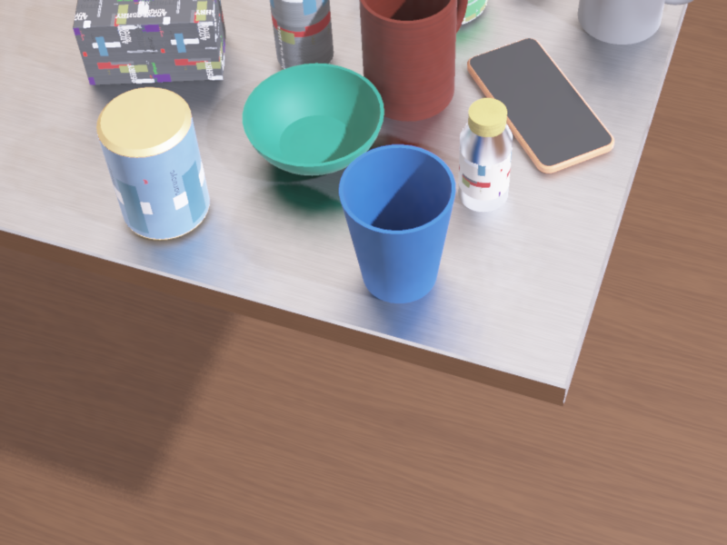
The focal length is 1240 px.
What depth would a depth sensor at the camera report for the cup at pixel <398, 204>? 98.3 cm
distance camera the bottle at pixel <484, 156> 98.0 cm
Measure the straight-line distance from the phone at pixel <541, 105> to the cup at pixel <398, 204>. 19.4 cm
